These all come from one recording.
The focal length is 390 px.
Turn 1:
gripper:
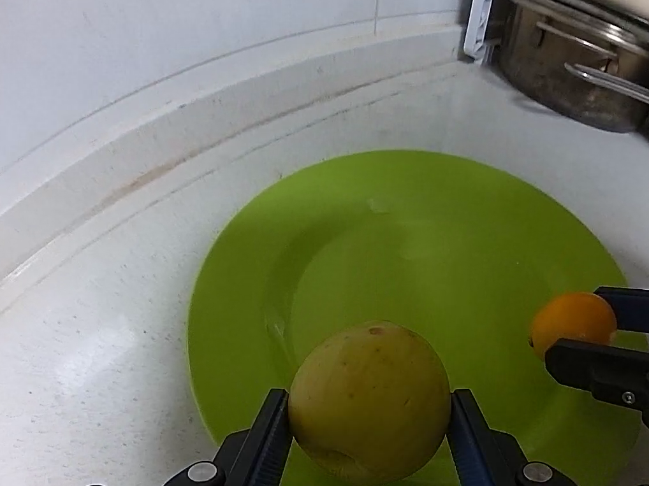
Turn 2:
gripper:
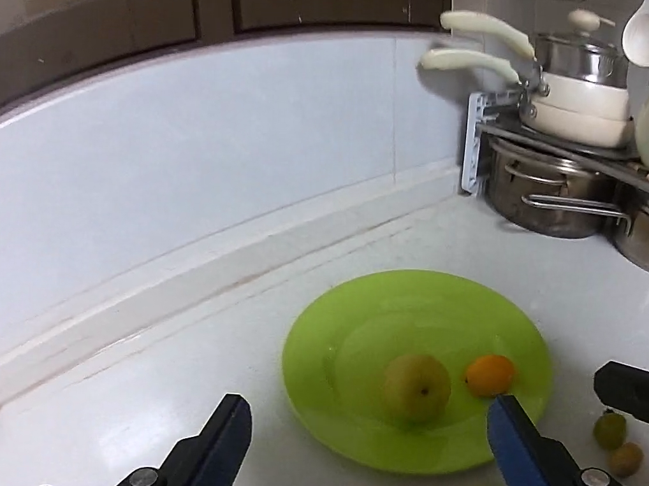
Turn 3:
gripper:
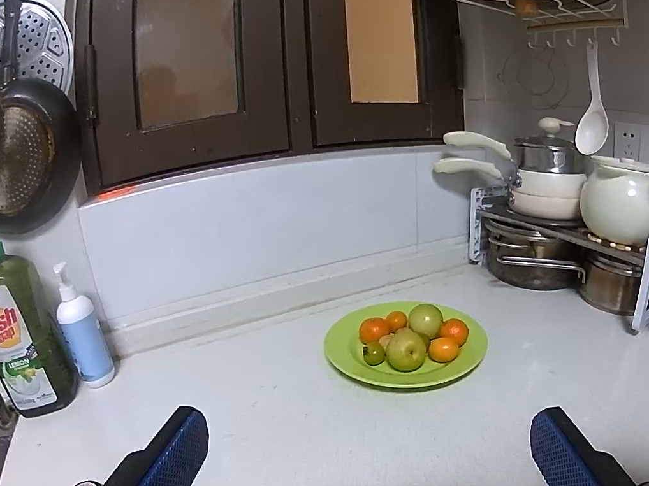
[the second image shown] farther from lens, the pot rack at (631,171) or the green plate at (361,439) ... The pot rack.
